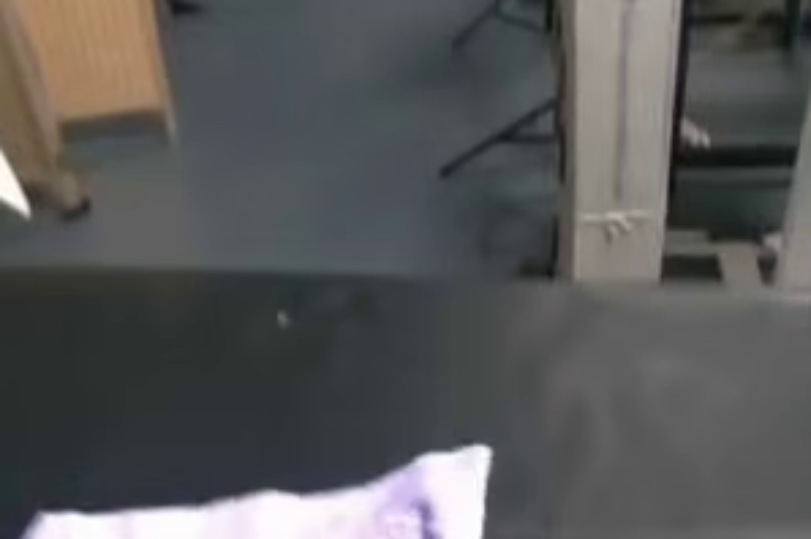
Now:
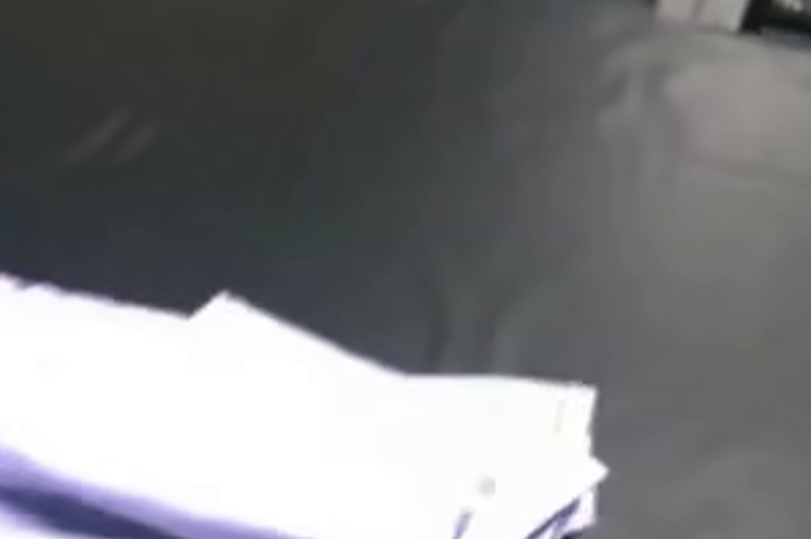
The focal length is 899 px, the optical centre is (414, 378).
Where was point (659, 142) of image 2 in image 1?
[671, 523]
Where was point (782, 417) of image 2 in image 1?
out of view
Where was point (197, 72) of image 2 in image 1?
out of view
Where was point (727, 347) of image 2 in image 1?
out of view
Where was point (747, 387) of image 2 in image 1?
out of view
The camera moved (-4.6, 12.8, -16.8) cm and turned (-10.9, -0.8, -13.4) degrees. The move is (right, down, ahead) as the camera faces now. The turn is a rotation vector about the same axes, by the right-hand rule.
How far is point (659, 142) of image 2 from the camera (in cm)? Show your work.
Same point in image 1: (671, 523)
Lens distortion: small
Without the rotation = (671, 523) rotated by (10.9, 0.8, 13.4) degrees = (659, 409)
Parallax in y = 409 − 142 = 267 px
Pixels from centre = 409 − 378 = 31 px
Depth = (focal length × move down − pixels from centre × move ahead) / parallax = (899 × 12.8 − 31 × (-16.8)) / 267 = (11507.2 − (-520.8)) / 267 = 12028 / 267 = 45.0 cm
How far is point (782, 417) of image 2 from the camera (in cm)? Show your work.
Same point in image 1: out of view, so can't triangulate
Depth by eye ≈ 33.8 cm
